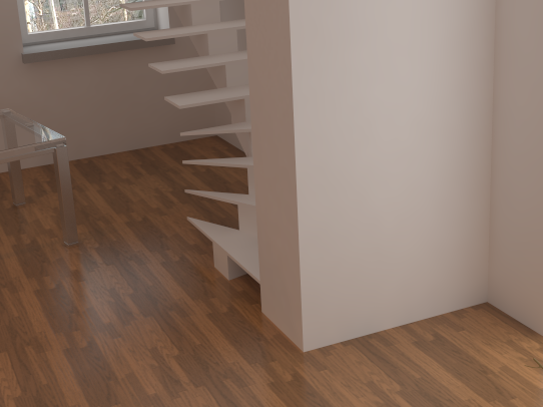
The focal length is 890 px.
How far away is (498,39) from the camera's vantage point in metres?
4.40

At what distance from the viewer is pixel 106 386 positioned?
4.27 metres

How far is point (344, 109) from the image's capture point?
13.7ft

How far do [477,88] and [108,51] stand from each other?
13.0ft

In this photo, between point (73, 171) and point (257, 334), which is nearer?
point (257, 334)

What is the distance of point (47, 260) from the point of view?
5717mm

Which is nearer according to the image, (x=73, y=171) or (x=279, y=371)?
(x=279, y=371)

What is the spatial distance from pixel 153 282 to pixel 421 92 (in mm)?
2021

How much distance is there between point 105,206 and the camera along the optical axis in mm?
6630

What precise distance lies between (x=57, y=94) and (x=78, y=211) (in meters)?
1.45

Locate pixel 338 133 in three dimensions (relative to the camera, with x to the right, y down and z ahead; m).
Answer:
(0.31, -0.33, 4.20)

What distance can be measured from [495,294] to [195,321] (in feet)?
5.30

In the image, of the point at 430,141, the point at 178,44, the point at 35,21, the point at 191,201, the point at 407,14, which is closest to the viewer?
the point at 407,14

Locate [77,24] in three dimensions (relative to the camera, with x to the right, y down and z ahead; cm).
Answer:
(-211, -195, 951)

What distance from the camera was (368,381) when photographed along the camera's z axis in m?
4.22

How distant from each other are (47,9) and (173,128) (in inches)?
93.9

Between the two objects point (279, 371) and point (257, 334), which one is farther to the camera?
point (257, 334)

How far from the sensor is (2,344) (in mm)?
4692

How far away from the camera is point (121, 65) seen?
7705 millimetres

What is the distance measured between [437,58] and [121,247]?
2573mm

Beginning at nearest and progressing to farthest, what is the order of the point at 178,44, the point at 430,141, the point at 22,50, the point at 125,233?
the point at 430,141, the point at 125,233, the point at 22,50, the point at 178,44

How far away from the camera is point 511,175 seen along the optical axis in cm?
453

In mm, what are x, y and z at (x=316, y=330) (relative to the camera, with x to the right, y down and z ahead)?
(220, 631, 4490)
